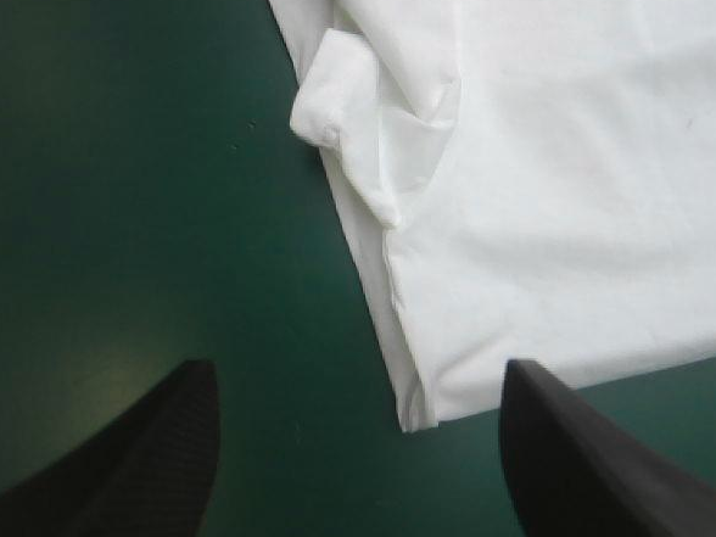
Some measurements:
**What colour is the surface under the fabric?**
The surface is dark green.

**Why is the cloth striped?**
It isn't striped; it's plain.

**Tell me how far into the scene the surface at <140, 115> sits, measured from the camera.**
29.4 cm

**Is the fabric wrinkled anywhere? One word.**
Yes

**How far from the surface at <457, 449> is the spot near <333, 98>?**
16.8 cm

**Find the depth of the spot near <333, 98>.**
24.7 cm

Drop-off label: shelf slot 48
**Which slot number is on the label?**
Slot 48

